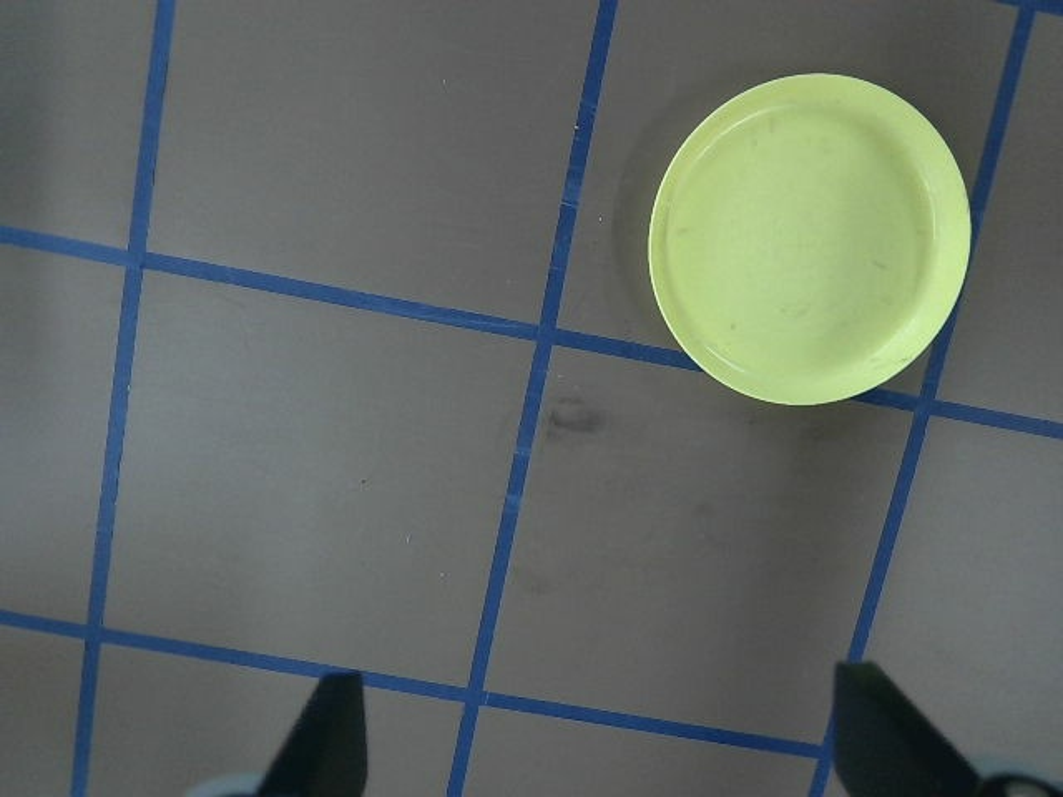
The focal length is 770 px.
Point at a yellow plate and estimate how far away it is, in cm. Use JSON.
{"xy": [809, 224], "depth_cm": 44.9}
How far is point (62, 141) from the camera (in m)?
0.438
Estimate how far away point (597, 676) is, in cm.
49.8
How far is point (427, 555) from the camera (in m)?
0.482
